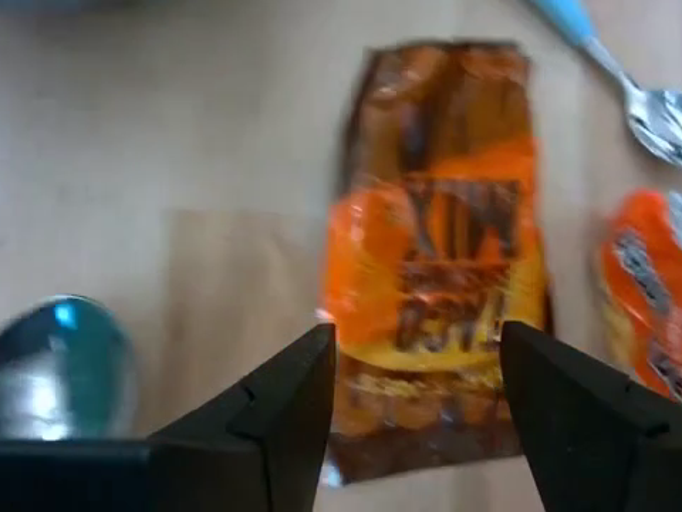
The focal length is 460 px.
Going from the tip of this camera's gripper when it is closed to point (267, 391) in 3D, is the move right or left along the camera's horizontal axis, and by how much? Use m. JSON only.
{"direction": "left", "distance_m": 0.030}

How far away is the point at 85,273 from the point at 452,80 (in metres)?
0.110

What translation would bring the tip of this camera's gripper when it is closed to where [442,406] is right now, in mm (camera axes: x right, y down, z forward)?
(10, 23, 21)

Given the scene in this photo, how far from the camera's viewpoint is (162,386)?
0.131 meters

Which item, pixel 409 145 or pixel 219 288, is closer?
pixel 409 145

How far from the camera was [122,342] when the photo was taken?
0.118 metres

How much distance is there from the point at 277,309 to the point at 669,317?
10.8 centimetres

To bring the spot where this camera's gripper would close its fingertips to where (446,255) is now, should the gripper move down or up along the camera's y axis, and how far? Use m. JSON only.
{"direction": "up", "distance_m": 0.020}

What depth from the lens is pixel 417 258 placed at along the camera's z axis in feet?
0.390

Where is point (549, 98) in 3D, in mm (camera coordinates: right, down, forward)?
(71, -54, 152)

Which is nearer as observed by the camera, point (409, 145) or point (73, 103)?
point (409, 145)

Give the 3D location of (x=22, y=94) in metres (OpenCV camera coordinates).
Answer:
(-0.087, -0.044, 0.132)

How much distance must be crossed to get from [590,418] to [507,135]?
0.074 metres

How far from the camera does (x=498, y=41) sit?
0.494 ft

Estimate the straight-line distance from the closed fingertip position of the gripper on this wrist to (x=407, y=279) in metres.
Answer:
0.018

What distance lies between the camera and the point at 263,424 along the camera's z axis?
0.062 m

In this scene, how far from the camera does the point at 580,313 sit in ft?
0.481

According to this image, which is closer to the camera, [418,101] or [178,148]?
[418,101]

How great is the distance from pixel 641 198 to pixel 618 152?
0.029 meters

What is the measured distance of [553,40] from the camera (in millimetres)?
153

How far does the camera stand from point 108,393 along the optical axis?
113mm

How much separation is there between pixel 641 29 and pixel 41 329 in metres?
0.209

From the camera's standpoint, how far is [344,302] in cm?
12.0

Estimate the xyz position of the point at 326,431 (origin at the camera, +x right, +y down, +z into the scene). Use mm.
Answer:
(-3, 35, 92)

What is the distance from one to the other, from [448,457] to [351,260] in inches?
2.66
